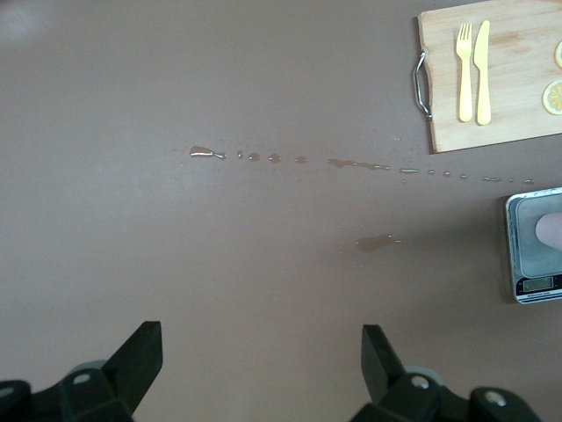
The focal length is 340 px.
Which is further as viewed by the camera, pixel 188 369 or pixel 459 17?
pixel 188 369

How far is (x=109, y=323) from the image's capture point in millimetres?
631

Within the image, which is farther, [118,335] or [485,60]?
[118,335]

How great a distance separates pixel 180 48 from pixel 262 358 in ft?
1.895

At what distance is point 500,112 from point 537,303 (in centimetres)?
36.4

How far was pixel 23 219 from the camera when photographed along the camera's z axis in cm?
60.9

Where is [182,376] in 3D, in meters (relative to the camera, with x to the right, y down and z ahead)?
(-0.193, 0.308, 0.644)

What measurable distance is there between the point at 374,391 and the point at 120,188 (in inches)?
23.22

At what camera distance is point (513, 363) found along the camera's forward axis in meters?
0.650

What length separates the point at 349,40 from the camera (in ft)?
1.918

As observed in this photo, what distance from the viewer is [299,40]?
584 millimetres

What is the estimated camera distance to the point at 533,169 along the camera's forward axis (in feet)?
2.009

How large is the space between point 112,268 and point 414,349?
58.4 centimetres

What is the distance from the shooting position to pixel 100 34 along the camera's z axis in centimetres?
57.9

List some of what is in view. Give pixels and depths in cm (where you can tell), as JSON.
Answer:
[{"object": "scale", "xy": [525, 263], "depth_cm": 59.6}, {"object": "pink cup", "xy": [553, 231]}]

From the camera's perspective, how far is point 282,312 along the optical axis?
0.635m

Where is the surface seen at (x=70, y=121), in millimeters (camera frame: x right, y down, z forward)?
(-374, -163, 593)
